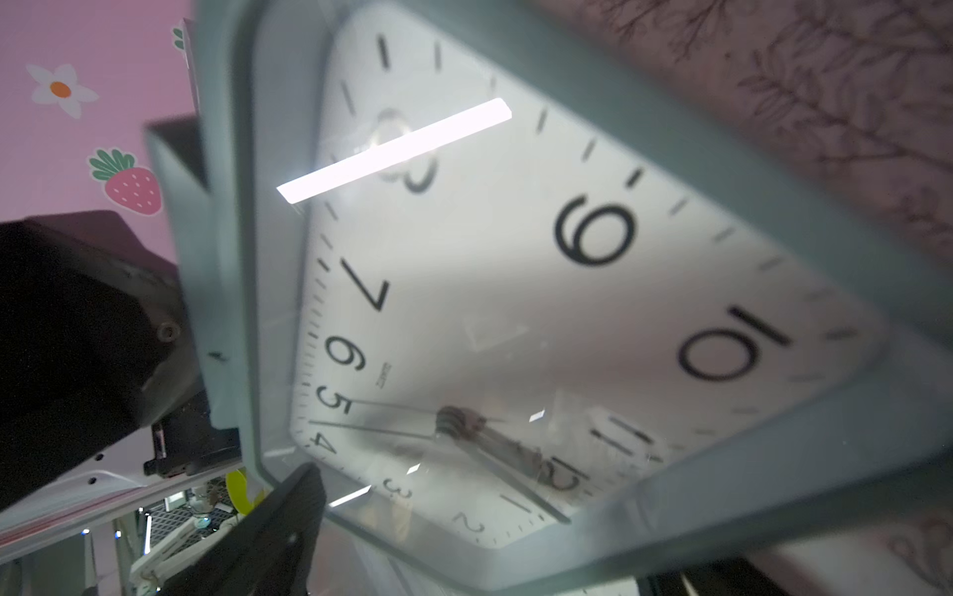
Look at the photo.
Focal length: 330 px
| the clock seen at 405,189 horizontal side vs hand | Left |
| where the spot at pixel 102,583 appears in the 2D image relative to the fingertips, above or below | Below |
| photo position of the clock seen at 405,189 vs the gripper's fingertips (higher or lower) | Higher |
